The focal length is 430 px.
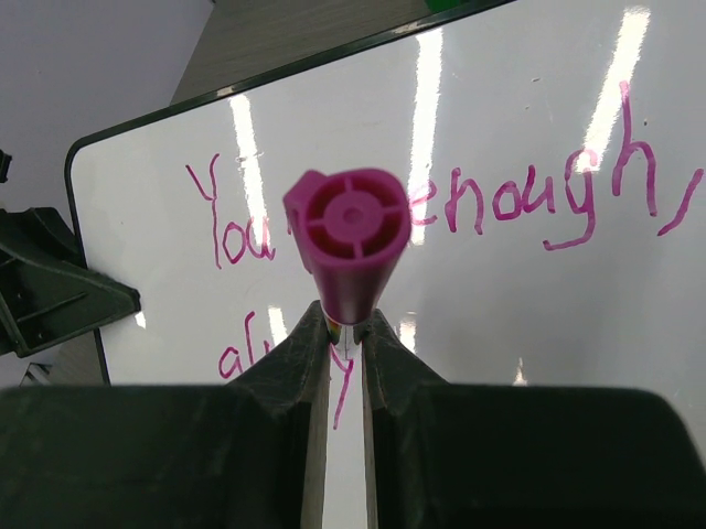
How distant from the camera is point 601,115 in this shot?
15.9 cm

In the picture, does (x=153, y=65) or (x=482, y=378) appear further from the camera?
(x=153, y=65)

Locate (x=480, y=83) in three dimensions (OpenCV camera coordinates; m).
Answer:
(0.051, -0.073, 0.174)

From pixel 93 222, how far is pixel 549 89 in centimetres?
28.7

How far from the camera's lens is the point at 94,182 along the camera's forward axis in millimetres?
289

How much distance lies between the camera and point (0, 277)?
0.278 metres

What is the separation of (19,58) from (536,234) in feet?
2.452

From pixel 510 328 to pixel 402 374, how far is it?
10.7 cm

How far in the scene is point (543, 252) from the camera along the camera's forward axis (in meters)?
0.173

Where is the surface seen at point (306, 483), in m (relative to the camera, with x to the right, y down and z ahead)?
(-0.007, 0.033, 0.065)

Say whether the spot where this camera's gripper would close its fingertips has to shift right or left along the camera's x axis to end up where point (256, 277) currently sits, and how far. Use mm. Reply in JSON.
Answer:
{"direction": "left", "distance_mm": 52}

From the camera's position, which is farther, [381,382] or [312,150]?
[312,150]

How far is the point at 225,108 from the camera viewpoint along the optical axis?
9.28 inches

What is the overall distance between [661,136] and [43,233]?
1.223 feet

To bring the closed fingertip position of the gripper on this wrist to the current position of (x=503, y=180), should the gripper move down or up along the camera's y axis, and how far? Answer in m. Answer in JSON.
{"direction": "up", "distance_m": 0.053}

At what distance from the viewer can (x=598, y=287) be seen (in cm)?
16.5

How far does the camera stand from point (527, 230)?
0.175 meters

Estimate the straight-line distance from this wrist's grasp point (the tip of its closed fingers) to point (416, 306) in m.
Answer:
0.058

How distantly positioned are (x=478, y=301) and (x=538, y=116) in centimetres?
7.8

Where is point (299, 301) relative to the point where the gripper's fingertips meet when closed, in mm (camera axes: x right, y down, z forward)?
(-26, 2, 81)

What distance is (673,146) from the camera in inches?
5.93

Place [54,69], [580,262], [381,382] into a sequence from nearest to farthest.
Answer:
[381,382], [580,262], [54,69]

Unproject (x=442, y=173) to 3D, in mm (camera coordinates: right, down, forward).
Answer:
(38, -39, 188)

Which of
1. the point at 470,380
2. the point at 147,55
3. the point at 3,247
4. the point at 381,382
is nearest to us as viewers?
the point at 381,382

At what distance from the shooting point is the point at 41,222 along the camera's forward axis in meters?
0.313

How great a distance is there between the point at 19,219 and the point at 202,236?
0.164 meters

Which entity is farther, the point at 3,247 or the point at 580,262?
the point at 3,247
